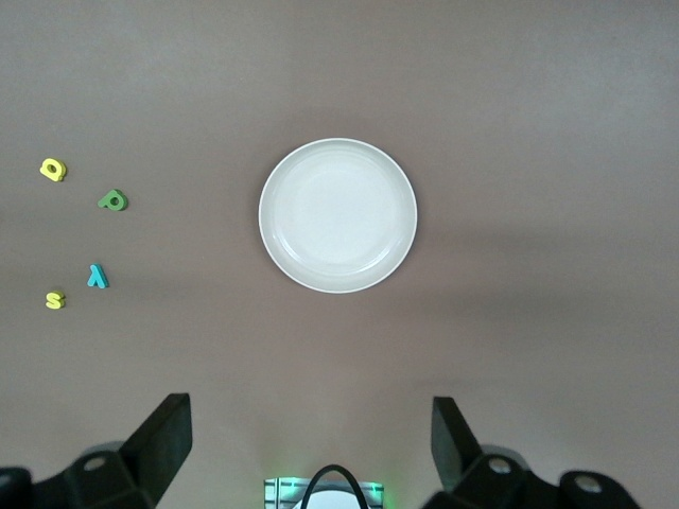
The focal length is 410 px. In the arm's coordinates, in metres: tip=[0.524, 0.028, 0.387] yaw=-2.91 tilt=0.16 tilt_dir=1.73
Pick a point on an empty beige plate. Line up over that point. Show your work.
Empty beige plate: pixel (337, 215)
Going straight down, the gripper lands at: (333, 221)
Offset right in the image: about 0.005 m
Offset up in the image: about 0.008 m
Image right, in the arm's axes = (cos(yaw), sin(yaw)) = (cos(-2.91), sin(-2.91)) = (-0.973, -0.230)
Image up, in the arm's axes = (-sin(yaw), cos(yaw)) = (0.230, -0.973)
Move = offset right * image right + offset up * image up = 0.005 * (-0.973, -0.230) + 0.008 * (0.230, -0.973) = (-0.003, -0.009) m
Goal = tip + move = (0.524, 0.028) + (-0.003, -0.009) = (0.521, 0.019) m
Distance to move = sqrt((-0.003)^2 + (-0.009)^2) = 0.009 m
Lined up to begin with (within 0.02 m)? 0.009 < 0.02, so yes
